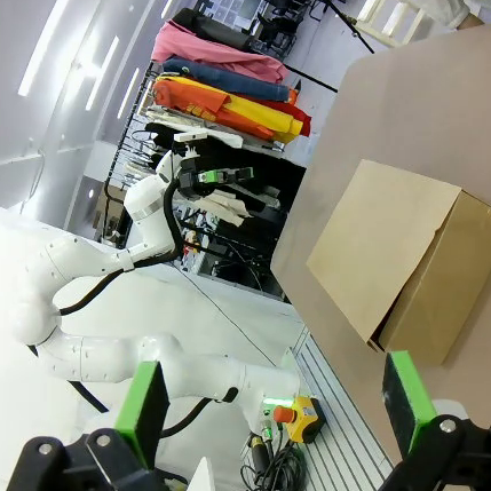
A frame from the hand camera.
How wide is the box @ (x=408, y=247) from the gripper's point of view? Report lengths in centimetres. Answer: 18.4
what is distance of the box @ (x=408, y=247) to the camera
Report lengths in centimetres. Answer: 41.3
